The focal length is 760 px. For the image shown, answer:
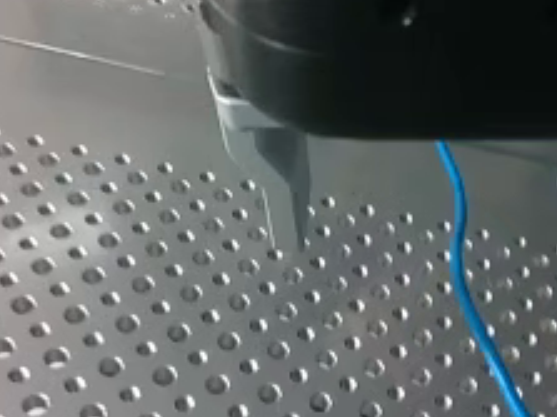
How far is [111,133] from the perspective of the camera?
38.7cm

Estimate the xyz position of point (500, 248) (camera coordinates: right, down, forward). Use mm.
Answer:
(110, 20, 367)

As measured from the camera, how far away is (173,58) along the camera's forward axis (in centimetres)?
43.5

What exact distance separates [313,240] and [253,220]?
2.9 cm

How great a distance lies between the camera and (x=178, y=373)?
0.984 feet

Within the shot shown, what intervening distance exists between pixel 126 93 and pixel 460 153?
0.182m

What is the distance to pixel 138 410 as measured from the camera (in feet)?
0.945

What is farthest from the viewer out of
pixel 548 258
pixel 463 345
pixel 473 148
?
pixel 473 148

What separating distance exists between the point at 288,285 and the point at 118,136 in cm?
11.9

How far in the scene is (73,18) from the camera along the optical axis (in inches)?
17.60

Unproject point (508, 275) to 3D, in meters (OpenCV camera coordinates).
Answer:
(0.110, 0.033, 0.355)

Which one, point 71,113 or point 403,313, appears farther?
point 71,113

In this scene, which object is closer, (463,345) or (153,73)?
(463,345)

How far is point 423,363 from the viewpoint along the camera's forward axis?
12.39 inches

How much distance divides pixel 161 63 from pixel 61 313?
0.559ft

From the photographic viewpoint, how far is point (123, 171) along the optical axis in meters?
0.371

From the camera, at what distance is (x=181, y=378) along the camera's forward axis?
0.978ft
